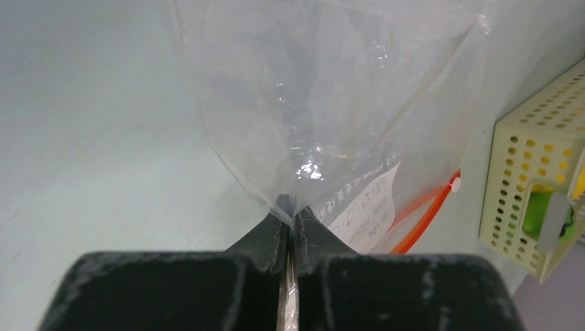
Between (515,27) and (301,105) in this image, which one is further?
(515,27)

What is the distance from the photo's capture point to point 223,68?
14.3 centimetres

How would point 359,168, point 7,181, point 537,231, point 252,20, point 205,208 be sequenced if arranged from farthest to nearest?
point 537,231 > point 359,168 > point 205,208 > point 252,20 > point 7,181

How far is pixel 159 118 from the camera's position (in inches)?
5.29

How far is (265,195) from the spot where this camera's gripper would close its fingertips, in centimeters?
3.3

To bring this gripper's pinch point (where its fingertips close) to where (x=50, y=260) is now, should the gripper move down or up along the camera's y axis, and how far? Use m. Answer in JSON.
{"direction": "down", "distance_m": 0.022}

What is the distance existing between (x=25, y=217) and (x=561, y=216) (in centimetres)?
42.9

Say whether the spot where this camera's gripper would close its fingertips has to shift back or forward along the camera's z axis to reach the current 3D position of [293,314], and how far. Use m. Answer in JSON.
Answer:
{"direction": "back", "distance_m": 0.038}

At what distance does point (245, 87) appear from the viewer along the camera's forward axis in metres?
0.15

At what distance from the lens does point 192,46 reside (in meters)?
0.13

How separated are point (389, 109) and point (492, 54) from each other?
0.15 m

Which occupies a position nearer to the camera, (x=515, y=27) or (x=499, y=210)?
(x=515, y=27)

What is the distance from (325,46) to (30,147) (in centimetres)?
14.6

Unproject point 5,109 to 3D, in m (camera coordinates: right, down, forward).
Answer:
(-0.103, -0.020, 0.105)

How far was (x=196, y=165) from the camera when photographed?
0.15 m

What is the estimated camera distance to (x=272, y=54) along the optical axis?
15.2 centimetres

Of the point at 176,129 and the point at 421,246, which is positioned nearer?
the point at 176,129

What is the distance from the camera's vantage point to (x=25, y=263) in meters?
0.12

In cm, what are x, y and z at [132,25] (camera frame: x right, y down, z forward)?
(-6.5, -5.6, 11.7)

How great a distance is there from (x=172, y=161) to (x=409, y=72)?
6.96 inches

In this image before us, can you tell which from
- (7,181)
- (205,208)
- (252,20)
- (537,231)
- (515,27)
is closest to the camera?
(7,181)

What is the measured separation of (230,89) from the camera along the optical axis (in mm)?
148

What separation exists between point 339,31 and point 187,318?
17.5 centimetres

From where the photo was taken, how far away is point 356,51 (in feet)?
0.61

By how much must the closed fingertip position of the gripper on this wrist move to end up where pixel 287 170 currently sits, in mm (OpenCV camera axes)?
(-3, -16, 29)

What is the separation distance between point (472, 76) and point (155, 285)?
0.31 metres

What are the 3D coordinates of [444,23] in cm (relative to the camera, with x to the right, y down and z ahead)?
(11.5, -11.0, 22.6)
